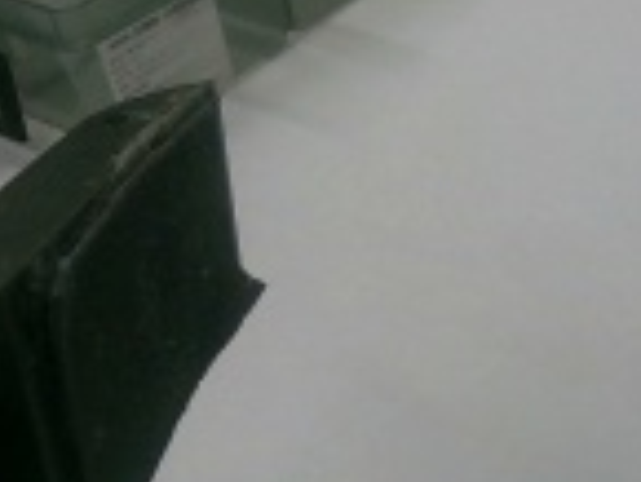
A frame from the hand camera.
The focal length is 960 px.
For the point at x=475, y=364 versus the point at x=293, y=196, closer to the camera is the point at x=475, y=364.
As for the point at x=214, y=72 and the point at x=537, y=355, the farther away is the point at x=214, y=72.
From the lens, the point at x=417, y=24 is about twenty-eight centimetres away.
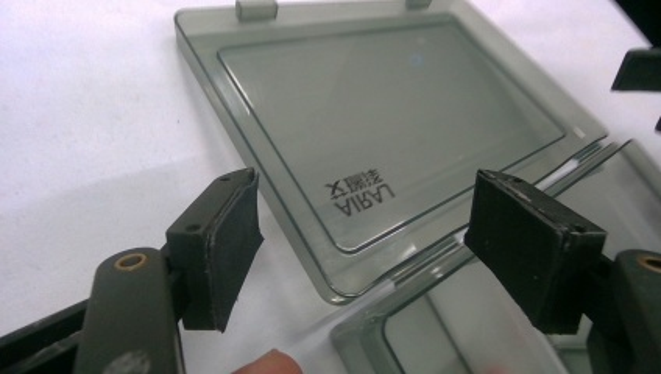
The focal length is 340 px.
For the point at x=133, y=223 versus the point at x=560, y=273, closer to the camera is the point at x=560, y=273.
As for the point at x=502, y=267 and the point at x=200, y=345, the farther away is the point at x=200, y=345.
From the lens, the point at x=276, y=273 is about thirteen centimetres away.
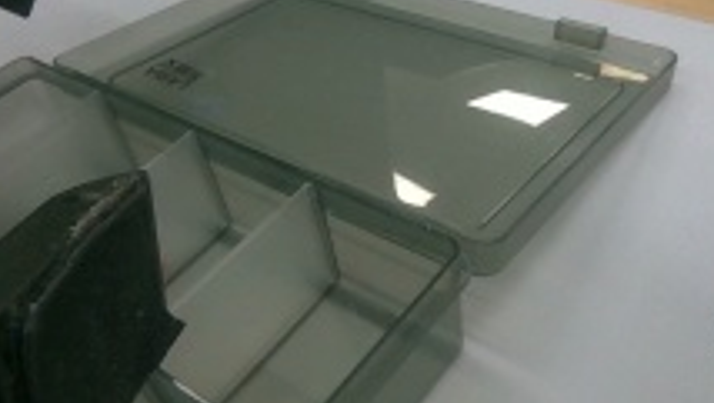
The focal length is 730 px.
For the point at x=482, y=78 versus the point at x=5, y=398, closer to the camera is the point at x=5, y=398.
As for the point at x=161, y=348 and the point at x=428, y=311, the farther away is the point at x=428, y=311.
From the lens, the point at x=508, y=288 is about twenty-one centimetres away.
